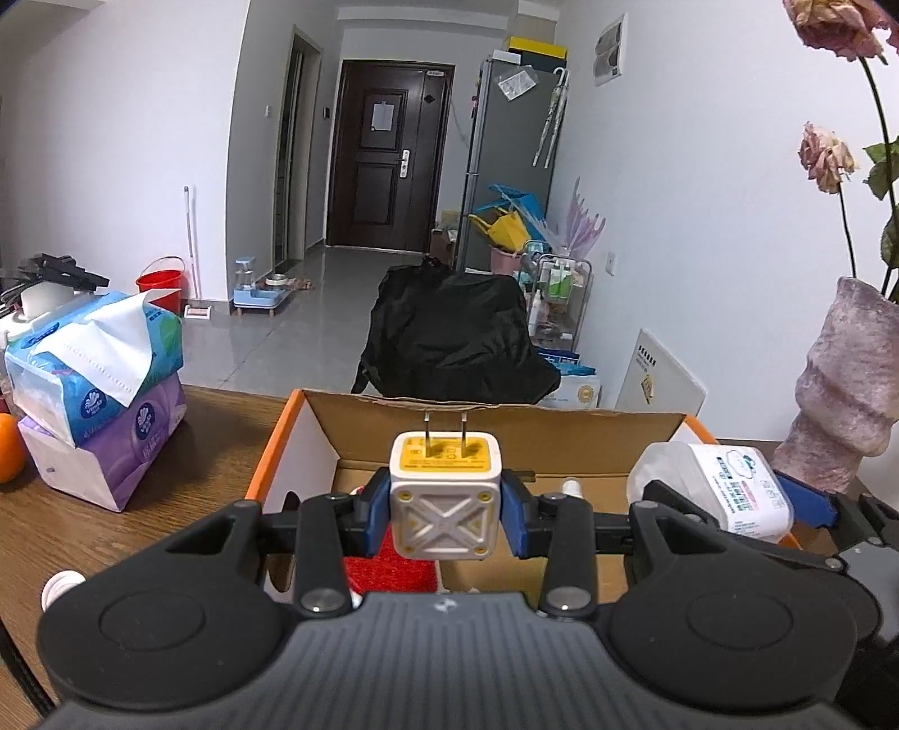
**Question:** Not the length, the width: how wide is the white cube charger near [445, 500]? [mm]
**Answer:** approx. 34 millimetres

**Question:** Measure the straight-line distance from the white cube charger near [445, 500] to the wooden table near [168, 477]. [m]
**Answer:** approx. 0.259 metres

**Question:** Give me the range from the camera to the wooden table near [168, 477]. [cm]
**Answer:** approx. 26.7 centimetres

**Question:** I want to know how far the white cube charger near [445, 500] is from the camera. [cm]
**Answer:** approx. 12.9 centimetres

